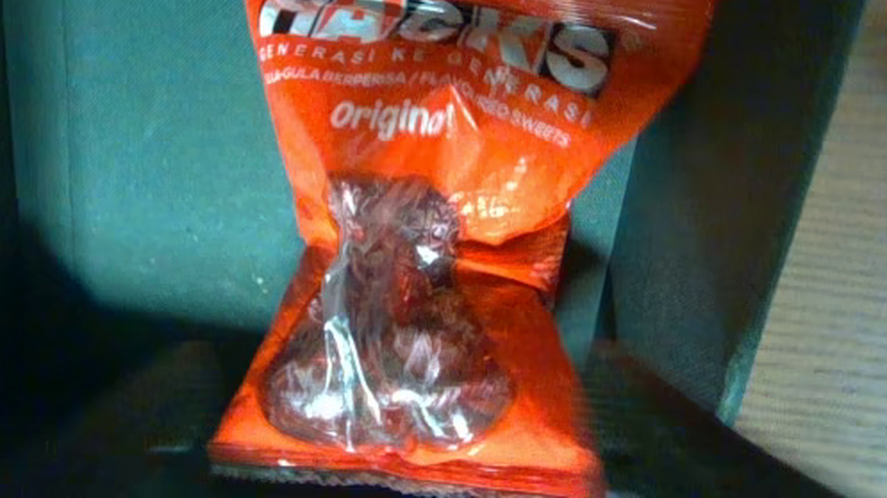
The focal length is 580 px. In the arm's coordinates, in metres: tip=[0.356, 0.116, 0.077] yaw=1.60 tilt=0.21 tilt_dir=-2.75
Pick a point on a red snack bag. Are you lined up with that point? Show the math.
Red snack bag: pixel (480, 36)
Going straight down, the gripper lands at: (409, 277)
Gap right in the image ≈ 0.016 m
Gap up in the image ≈ 0.056 m
Image right, in the arm's axes = (cos(yaw), sin(yaw)) = (cos(1.60), sin(1.60)) = (-0.029, 1.000)
Image up, in the arm's axes = (-sin(yaw), cos(yaw)) = (-1.000, -0.029)
Move = gap right * image right + gap up * image up = 0.016 * (-0.029, 1.000) + 0.056 * (-1.000, -0.029) = (-0.056, 0.014) m
Goal = tip + move = (0.356, 0.116) + (-0.056, 0.014) = (0.300, 0.130) m
Length of the move = sqrt((-0.056)^2 + 0.014^2) = 0.058 m
Lined up (within 0.02 m)? 0.058 >= 0.02, so no
